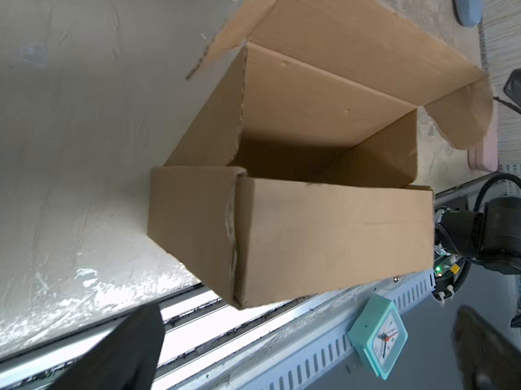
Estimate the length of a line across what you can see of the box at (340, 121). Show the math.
True span ~ 13.2 cm
Edge pixels: (227, 300), (406, 18)
Apparent span = sqrt((406 - 227)**2 + (300 - 18)**2) = 334 px
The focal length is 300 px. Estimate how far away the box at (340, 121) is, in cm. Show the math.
Depth = focal length * true span / apparent span = 300 * 13.2 / 334 = 11.9 cm
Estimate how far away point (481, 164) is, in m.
0.56
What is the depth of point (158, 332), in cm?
9.3
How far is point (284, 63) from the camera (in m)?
0.15
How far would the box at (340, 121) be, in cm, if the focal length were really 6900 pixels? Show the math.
Depth = focal length * true span / apparent span = 6900 * 13.2 / 334 = 272.7 cm
